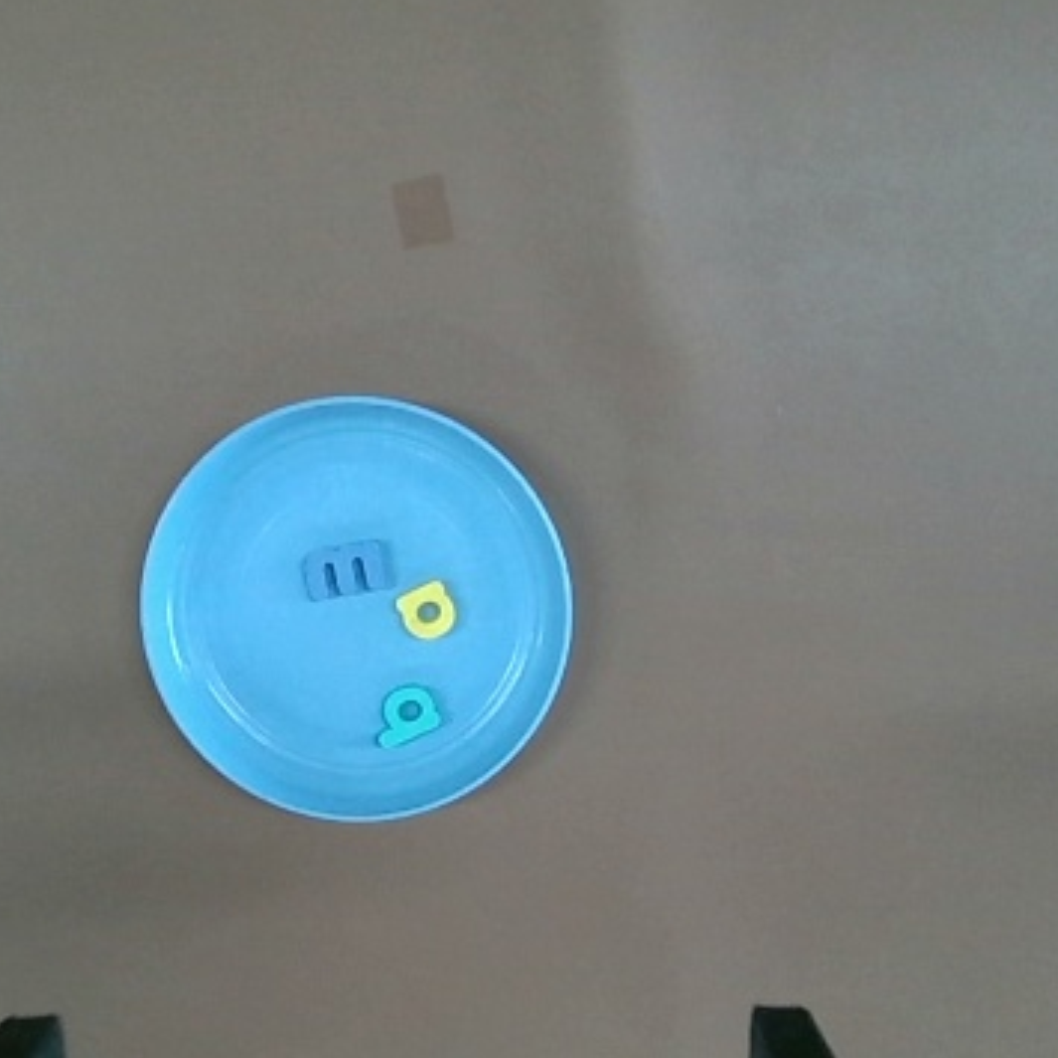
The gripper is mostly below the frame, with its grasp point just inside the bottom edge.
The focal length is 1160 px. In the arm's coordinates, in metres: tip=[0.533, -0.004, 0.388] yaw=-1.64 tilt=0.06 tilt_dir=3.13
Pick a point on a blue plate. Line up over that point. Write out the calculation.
Blue plate: at (353, 591)
Spot straight below the gripper: (462, 604)
Gap right in the image ≈ -0.052 m
Gap up in the image ≈ 0.006 m
Image right, in the arm's axes = (cos(yaw), sin(yaw)) = (cos(-1.64), sin(-1.64)) = (-0.069, -0.998)
Image up, in the arm's axes = (-sin(yaw), cos(yaw)) = (0.998, -0.069)
Move = gap right × image right + gap up × image up = -0.052 × (-0.069, -0.998) + 0.006 × (0.998, -0.069) = (0.010, 0.051) m
Goal = tip + move = (0.533, -0.004) + (0.010, 0.051) = (0.543, 0.047) m
Distance to move = √(0.010² + 0.051²) = 0.052 m
Lined up to begin with (within 0.02 m)? 0.052 ≥ 0.02, so no
